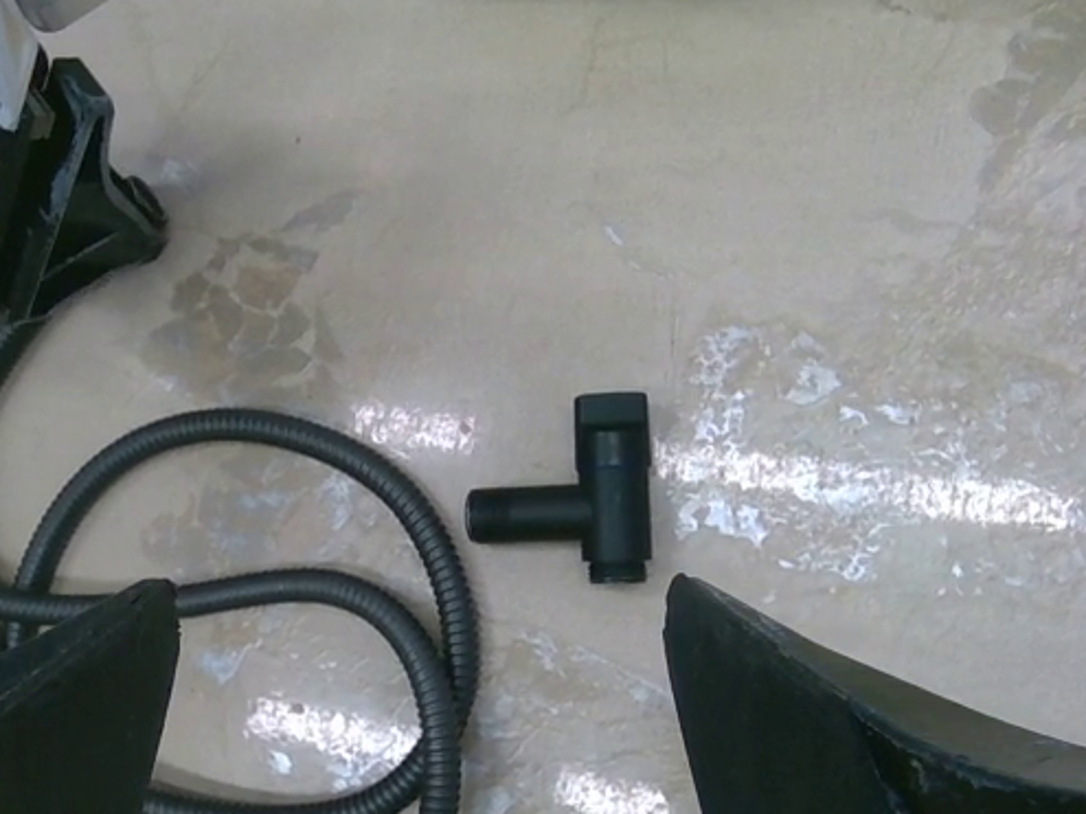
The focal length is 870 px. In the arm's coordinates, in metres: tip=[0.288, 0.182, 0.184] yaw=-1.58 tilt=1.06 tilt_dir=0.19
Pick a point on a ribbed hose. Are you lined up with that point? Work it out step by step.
Ribbed hose: at (424, 777)
Spot straight below the gripper: (581, 612)
Error right in the picture ≈ -0.054 m
Error up in the picture ≈ -0.058 m
Picture right, in the arm's axes = (cos(yaw), sin(yaw)) = (cos(-1.58), sin(-1.58)) = (-0.009, -1.000)
Picture up, in the arm's axes = (-sin(yaw), cos(yaw)) = (1.000, -0.009)
Move = error right × picture right + error up × picture up = -0.054 × (-0.009, -1.000) + (-0.058) × (1.000, -0.009) = (-0.058, 0.055) m
Target = tip + move = (0.288, 0.182) + (-0.058, 0.055) = (0.230, 0.237) m
Distance to move = √((-0.058)² + 0.055²) = 0.080 m
Lined up (within 0.02 m)? 0.080 ≥ 0.02, so no
